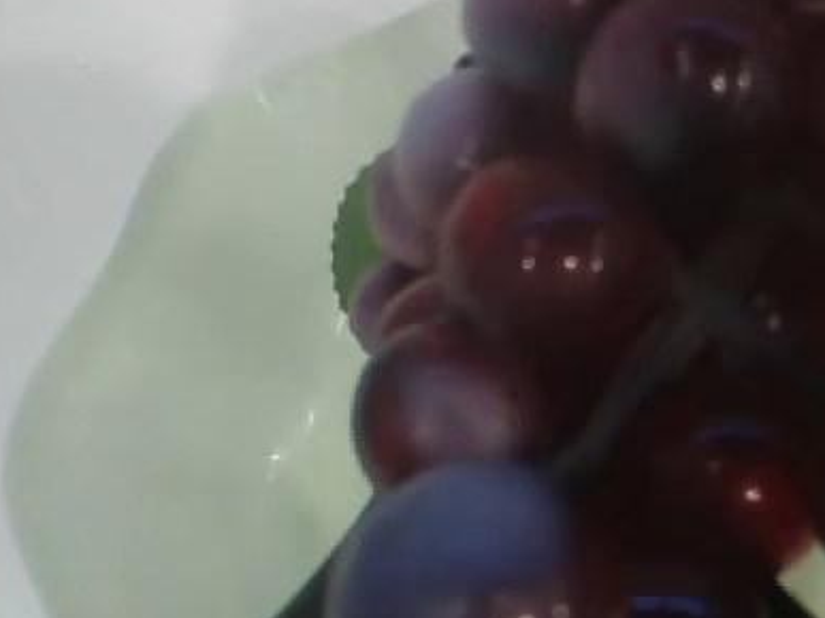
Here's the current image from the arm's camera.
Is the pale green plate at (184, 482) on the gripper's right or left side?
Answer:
Left.
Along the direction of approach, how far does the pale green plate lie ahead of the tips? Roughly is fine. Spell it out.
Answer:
Nine centimetres.
